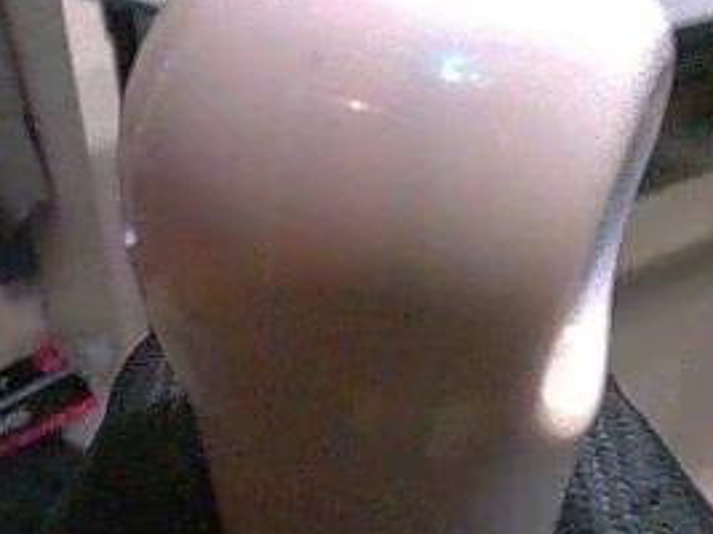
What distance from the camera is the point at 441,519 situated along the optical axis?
56 millimetres

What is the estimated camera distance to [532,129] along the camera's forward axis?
59 millimetres

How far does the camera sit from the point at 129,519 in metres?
0.063

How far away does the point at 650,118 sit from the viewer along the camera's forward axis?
66mm

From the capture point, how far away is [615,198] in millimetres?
62

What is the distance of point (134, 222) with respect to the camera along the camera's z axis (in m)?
0.060

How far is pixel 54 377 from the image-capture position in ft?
3.089

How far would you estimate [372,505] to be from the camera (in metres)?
0.056

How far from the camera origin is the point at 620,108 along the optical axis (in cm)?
6.2
